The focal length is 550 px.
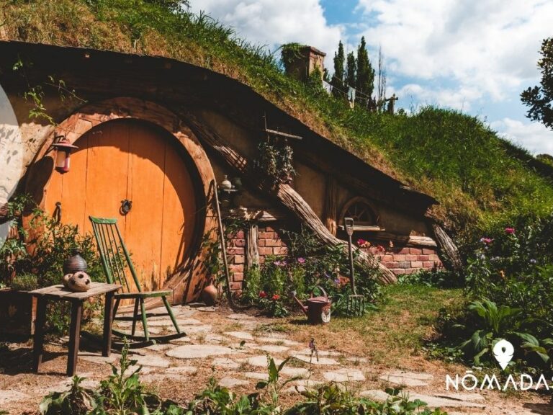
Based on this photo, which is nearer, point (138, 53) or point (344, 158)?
point (138, 53)

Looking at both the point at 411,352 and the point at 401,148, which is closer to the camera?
the point at 411,352

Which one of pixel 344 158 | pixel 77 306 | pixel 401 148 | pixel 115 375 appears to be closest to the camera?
pixel 115 375

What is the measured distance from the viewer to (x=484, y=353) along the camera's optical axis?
4.26 m

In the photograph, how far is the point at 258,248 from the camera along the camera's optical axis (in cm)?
701

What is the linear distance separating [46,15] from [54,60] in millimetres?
891

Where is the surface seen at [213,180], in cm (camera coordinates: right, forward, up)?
(-76, 661, 32)

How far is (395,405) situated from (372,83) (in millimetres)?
17970

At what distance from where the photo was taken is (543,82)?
11623 mm

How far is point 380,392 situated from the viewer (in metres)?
3.38

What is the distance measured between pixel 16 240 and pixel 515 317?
4245mm

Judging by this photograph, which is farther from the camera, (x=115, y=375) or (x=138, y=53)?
(x=138, y=53)

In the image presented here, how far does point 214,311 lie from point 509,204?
627 cm

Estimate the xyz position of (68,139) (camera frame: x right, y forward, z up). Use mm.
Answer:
(-2036, 5315, 667)

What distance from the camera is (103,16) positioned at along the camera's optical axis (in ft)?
21.4

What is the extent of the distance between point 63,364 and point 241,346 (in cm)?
131

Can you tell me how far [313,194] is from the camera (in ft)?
24.9

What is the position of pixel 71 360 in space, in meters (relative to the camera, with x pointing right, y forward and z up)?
(-1.32, 3.49, -0.99)

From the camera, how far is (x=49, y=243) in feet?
16.3

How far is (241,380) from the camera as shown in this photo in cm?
350

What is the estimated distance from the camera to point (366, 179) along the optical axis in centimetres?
800

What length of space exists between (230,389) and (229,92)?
4323 millimetres

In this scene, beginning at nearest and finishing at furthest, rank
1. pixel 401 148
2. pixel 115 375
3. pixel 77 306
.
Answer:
pixel 115 375
pixel 77 306
pixel 401 148
